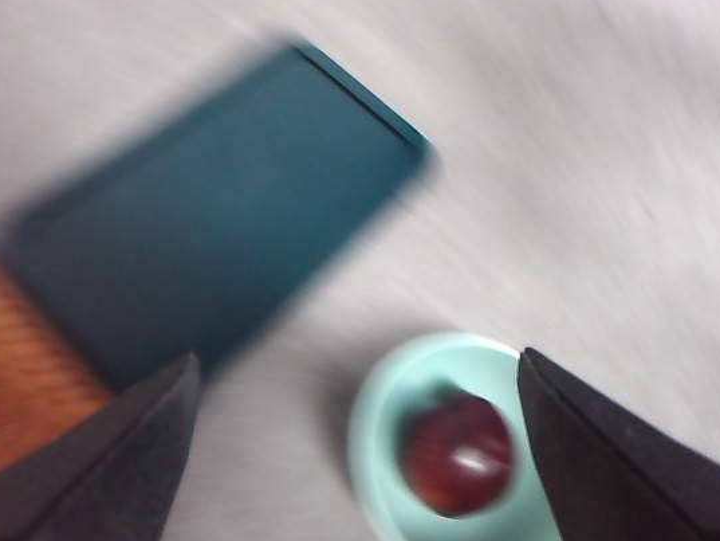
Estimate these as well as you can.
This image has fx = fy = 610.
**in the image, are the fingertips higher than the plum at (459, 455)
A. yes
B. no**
A

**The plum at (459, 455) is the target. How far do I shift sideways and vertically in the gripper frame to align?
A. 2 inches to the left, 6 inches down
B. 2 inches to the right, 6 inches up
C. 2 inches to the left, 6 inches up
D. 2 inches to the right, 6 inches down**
D

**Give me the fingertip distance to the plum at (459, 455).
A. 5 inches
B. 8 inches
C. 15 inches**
B

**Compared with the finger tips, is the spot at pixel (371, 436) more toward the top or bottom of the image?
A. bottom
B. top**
A

